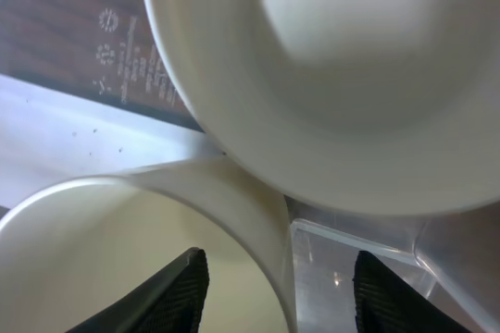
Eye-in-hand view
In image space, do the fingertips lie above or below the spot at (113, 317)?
The fingertips appear above the spot at (113, 317) in the picture.
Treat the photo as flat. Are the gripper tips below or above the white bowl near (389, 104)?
In the photo, the gripper tips are below the white bowl near (389, 104).
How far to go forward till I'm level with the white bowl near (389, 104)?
The white bowl near (389, 104): 0.046 metres.
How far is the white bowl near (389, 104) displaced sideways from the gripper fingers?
Roughly 0.044 metres to the right.
